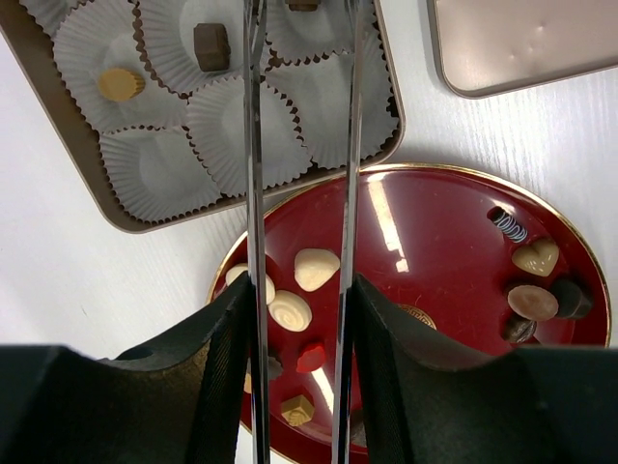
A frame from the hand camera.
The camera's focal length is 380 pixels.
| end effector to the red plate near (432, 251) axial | 0.085 m. |
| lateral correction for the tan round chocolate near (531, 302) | Right by 0.162 m. |
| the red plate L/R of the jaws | Right. |
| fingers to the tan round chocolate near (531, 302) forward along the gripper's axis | 0.051 m. |
